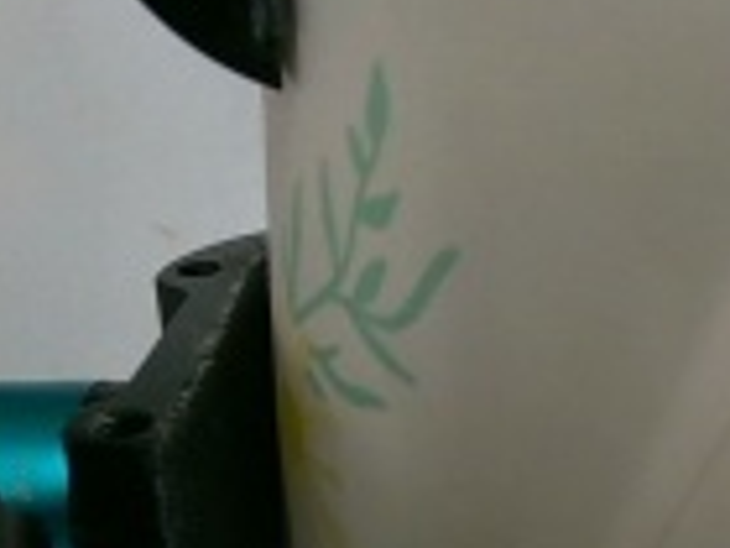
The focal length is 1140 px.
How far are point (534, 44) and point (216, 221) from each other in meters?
0.139

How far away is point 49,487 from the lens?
0.078 m

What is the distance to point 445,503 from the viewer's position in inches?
2.82

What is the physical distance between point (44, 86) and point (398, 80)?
5.87 inches

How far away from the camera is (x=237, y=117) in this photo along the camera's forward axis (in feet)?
0.653

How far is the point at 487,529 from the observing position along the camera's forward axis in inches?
2.79

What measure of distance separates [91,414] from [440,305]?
0.026m

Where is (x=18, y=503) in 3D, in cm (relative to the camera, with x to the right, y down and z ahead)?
(-2.3, 1.5, 7.7)

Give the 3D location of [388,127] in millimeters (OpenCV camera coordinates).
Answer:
(2, -8, 65)

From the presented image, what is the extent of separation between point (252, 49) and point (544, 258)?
0.074ft

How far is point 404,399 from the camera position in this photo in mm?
71

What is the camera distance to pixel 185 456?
0.077 metres

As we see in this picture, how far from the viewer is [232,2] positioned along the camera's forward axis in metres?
0.070

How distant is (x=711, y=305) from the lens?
0.061m

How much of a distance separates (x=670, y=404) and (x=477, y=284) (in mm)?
13

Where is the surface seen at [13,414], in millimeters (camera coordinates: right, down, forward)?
(-24, 10, 82)

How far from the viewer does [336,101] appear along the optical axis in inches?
2.67
